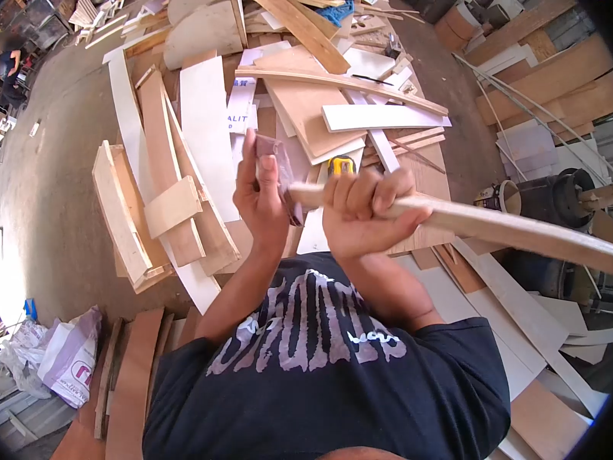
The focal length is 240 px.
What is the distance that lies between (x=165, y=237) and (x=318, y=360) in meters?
0.55

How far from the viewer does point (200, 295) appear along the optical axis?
2.013 feet

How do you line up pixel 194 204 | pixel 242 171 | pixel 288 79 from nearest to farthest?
pixel 242 171
pixel 194 204
pixel 288 79

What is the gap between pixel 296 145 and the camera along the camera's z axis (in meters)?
0.68

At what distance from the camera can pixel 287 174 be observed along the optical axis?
0.29m

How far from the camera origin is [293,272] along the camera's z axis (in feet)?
1.53

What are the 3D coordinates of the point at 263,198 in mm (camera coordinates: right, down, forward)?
(-52, -38, 283)

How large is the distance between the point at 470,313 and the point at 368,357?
1247 mm

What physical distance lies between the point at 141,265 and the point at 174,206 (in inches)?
7.47

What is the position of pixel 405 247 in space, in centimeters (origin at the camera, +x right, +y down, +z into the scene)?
(32.5, 5.8, 72.2)

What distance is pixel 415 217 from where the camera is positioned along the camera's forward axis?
18.1 cm

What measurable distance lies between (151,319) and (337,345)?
1420mm

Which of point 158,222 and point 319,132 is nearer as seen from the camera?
point 158,222

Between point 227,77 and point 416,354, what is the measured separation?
789 mm

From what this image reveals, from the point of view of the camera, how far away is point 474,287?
3.749ft

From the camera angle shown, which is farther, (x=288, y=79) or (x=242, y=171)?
(x=288, y=79)

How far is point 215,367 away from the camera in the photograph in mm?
239

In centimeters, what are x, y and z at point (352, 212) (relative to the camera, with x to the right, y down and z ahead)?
(4.4, -1.7, 22.6)

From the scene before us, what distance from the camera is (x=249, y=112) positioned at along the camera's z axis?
62.3 cm

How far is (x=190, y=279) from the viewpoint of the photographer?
1.989ft

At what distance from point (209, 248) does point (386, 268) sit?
0.44 meters

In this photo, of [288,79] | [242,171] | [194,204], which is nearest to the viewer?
[242,171]
